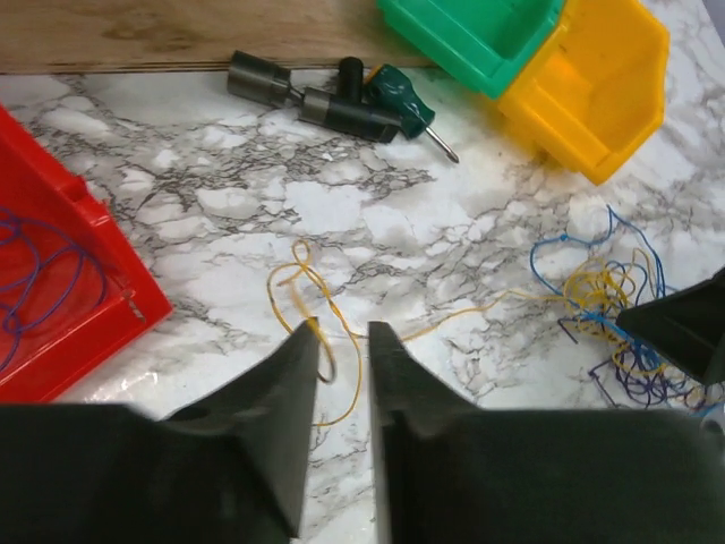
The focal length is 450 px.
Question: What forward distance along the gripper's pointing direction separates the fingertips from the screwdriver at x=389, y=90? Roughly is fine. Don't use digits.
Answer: two hundred forty-three millimetres

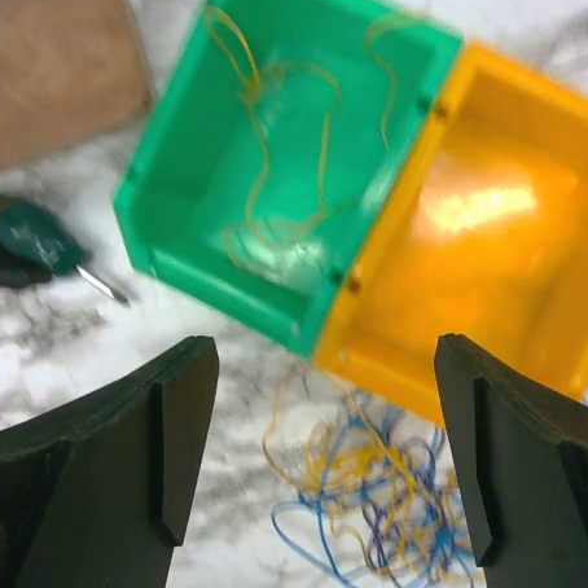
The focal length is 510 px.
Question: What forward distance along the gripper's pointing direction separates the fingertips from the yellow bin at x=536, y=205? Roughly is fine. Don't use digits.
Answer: one hundred forty-five millimetres

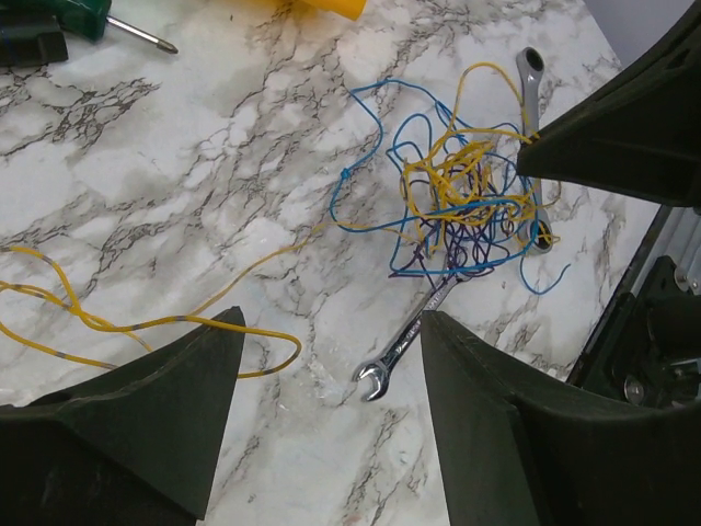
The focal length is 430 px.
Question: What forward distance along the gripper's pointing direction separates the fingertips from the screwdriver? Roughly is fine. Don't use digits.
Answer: one hundred seventy-three millimetres

